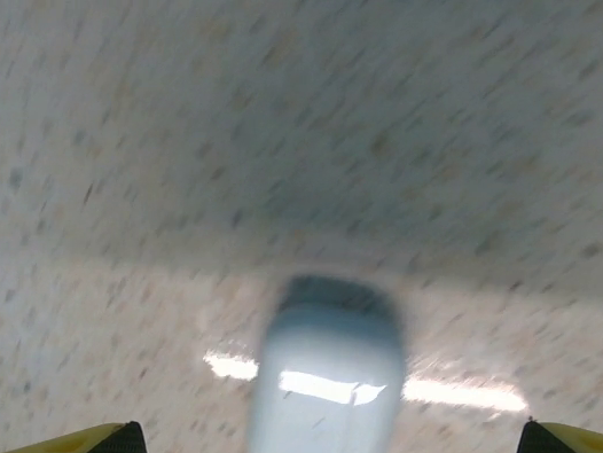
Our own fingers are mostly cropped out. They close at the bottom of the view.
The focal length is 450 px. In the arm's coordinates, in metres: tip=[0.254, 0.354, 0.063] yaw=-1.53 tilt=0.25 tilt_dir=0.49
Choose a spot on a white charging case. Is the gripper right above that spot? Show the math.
White charging case: at (330, 377)
Spot straight below the gripper: (344, 367)
Gap right in the picture ≈ -0.004 m
Gap up in the picture ≈ -0.003 m
Picture right, in the arm's axes = (cos(yaw), sin(yaw)) = (cos(-1.53), sin(-1.53)) = (0.041, -0.999)
Picture up, in the arm's axes = (-sin(yaw), cos(yaw)) = (0.999, 0.041)
Move = gap right × picture right + gap up × picture up = -0.004 × (0.041, -0.999) + (-0.003) × (0.999, 0.041) = (-0.003, 0.004) m
New position = tip + move = (0.254, 0.354) + (-0.003, 0.004) = (0.251, 0.358) m
Length of the move = √((-0.003)² + 0.004²) = 0.005 m
Lined up (within 0.02 m)? 0.005 < 0.02, so yes
